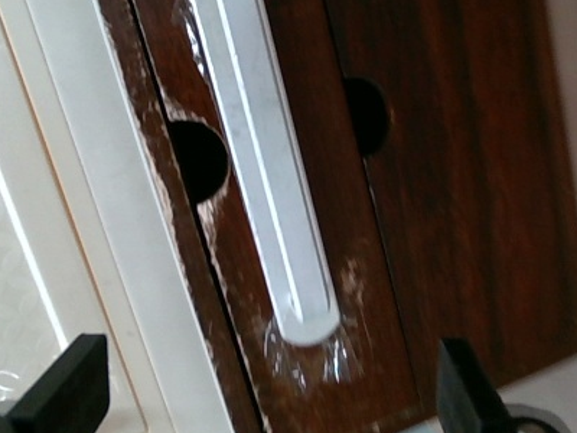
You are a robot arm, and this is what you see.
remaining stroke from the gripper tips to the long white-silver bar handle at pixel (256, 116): 3in
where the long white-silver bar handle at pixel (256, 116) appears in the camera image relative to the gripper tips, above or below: above
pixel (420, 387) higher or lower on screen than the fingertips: lower
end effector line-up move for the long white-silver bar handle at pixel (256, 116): left by 0in, then up by 2in
